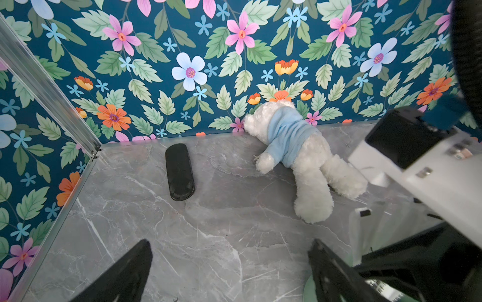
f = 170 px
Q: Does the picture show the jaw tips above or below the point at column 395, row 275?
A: The jaw tips appear above the point at column 395, row 275 in the picture.
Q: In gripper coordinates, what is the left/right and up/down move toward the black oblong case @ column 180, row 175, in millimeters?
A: Go 126mm to the left and 141mm down.
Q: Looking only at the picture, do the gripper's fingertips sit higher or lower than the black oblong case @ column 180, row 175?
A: In the picture, the gripper's fingertips appear lower than the black oblong case @ column 180, row 175.
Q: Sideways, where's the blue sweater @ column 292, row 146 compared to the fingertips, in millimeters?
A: From here, 133mm to the right.
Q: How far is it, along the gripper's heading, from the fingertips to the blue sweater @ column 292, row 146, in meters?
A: The blue sweater @ column 292, row 146: 0.279m.
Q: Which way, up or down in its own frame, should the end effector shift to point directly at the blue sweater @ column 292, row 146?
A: Shift down.
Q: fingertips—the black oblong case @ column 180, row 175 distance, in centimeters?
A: That's about 33.5cm.
